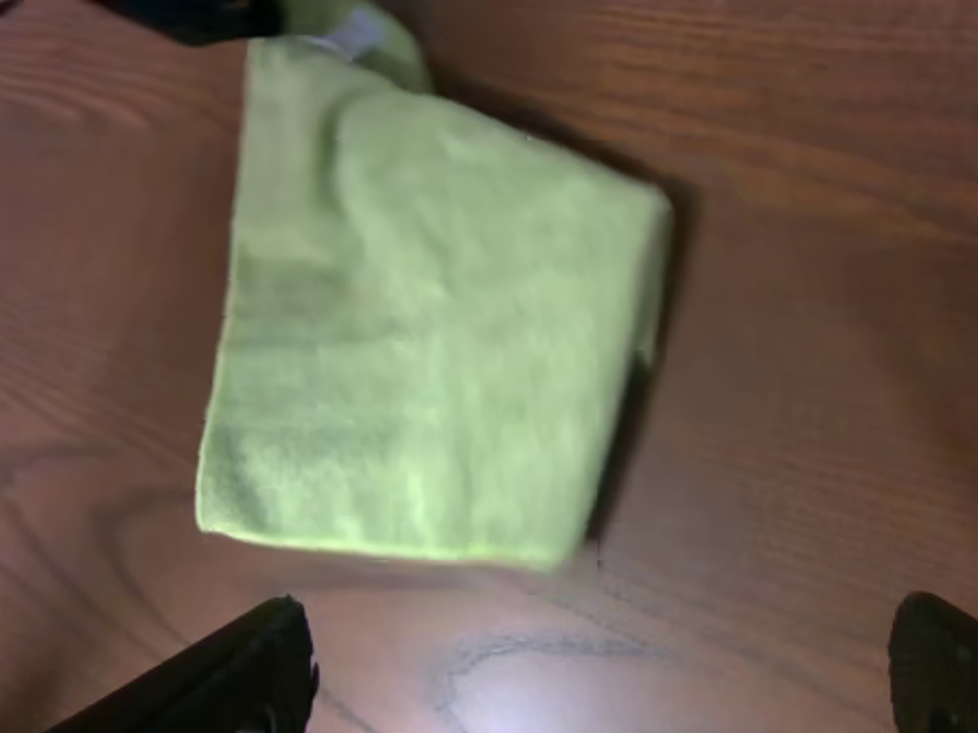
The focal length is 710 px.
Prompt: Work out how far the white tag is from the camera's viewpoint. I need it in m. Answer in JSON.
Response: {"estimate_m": 0.348}

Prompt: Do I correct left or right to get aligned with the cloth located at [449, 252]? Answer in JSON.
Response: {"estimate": "left"}

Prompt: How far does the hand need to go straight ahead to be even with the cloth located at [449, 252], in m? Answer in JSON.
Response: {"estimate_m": 0.222}

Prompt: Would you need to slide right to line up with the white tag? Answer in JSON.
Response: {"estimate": false}

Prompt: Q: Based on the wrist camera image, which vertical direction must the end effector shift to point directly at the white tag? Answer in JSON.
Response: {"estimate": "up"}

